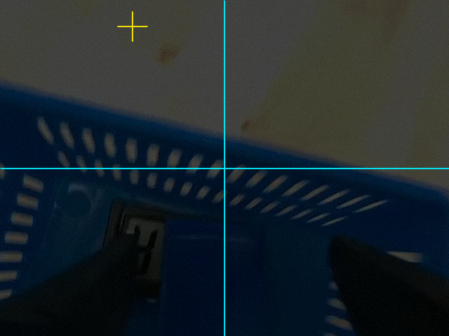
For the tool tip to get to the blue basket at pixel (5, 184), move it 8 centimetres to the left, 2 centimetres up and 1 centimetre forward.
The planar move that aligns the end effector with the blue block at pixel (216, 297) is 0 centimetres to the left and 3 centimetres down.
